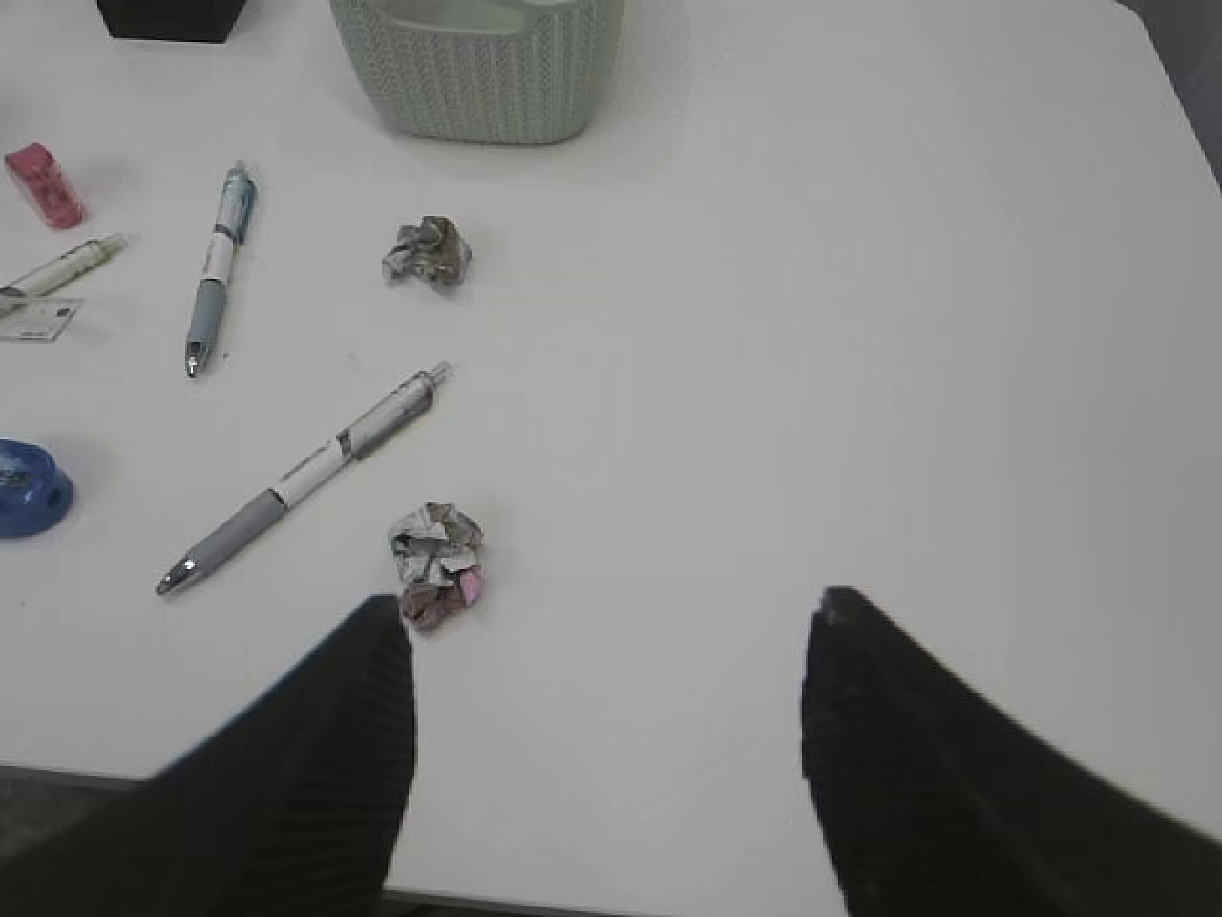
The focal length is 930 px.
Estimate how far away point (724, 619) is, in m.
0.362
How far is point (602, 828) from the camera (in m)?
0.317
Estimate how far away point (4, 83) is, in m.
0.555
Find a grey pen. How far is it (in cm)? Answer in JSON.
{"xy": [239, 191], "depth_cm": 48.9}
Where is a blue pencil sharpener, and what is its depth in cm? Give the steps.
Pixel: (35, 491)
Opposite edges: (36, 447), (36, 533)
Size in the image = 533 - 447 = 86 px
Physical size ≈ 3.5 cm
Distance from the camera = focal length × physical size / size in the image = 930 × 3.5 / 86 = 37.8 cm
